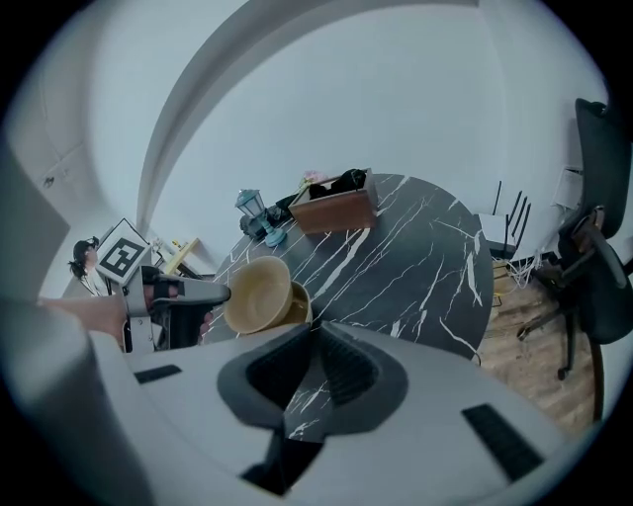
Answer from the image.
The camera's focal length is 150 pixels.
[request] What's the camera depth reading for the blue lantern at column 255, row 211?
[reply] 0.393 m
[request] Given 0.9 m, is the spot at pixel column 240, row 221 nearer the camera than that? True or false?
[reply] true
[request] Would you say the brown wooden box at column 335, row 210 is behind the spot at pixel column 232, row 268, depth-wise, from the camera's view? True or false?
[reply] false
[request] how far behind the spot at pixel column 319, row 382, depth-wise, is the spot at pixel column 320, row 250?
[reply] 0.187 m
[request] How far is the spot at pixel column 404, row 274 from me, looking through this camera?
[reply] 0.221 m
